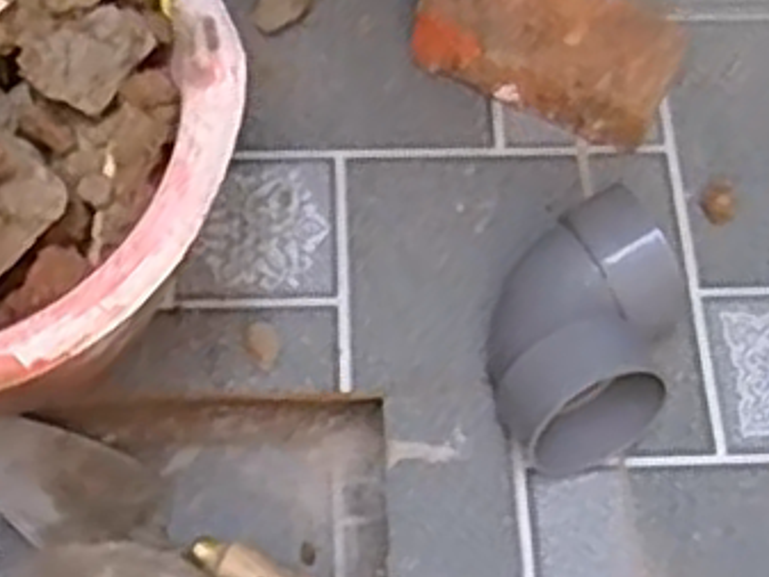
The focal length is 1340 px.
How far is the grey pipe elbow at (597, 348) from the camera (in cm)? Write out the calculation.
Edges: (610, 185), (554, 476)
Actual size ~ 15.7 cm
Apparent size = sqrt((610 - 554)**2 + (476 - 185)**2) = 296 px
Depth = focal length * actual size / apparent size = 1340 * 15.7 / 296 = 71.1 cm
